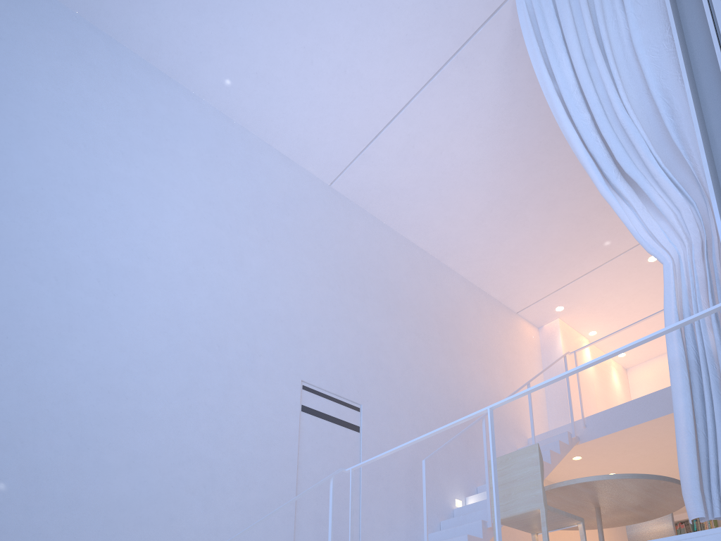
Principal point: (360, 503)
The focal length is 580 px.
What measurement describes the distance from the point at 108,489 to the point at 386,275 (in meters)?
2.10

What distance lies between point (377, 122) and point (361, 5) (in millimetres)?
519

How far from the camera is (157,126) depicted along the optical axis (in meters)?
2.54

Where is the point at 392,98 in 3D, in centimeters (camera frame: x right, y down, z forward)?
(15, -192, 274)

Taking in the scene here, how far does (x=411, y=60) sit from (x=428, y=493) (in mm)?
2002

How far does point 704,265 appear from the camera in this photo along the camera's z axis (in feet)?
4.90

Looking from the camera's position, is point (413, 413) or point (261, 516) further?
point (413, 413)

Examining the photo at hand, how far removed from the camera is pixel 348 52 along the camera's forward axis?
8.36 feet

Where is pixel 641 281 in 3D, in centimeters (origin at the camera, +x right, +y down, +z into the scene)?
(190, -151, 393)

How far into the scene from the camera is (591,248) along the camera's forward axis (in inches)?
143

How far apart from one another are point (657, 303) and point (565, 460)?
55.0 inches

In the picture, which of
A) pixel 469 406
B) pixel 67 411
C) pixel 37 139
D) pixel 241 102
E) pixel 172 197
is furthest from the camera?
pixel 469 406

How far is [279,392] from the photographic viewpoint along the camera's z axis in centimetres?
263

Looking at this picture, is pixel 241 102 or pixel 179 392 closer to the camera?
pixel 179 392

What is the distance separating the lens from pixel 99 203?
89.5 inches

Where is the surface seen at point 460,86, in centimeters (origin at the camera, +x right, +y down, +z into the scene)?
(46, -193, 268)

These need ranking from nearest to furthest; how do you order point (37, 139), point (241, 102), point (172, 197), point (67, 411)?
point (67, 411)
point (37, 139)
point (172, 197)
point (241, 102)

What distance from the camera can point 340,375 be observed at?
115 inches

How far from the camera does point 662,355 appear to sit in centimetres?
476

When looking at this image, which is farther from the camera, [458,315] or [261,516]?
[458,315]

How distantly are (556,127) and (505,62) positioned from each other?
45 centimetres

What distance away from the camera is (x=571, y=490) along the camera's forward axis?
1962 millimetres

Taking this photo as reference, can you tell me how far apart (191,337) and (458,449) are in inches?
65.5
